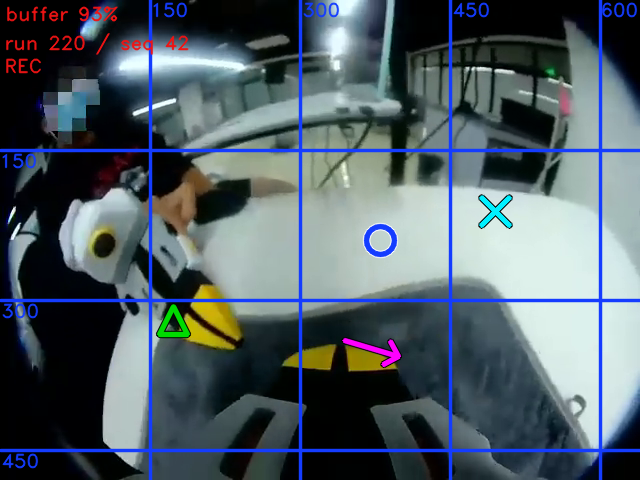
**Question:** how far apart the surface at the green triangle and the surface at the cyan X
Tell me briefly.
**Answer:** About 0.409 meters, straight-line.

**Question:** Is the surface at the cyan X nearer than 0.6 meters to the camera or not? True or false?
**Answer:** True.

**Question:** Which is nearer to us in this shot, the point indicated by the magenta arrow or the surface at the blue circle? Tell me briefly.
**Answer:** Closer: the point indicated by the magenta arrow

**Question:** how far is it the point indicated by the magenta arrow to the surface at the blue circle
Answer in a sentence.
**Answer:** I'd say 0.122 meters.

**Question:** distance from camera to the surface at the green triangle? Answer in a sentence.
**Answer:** The depth is 0.129 meters.

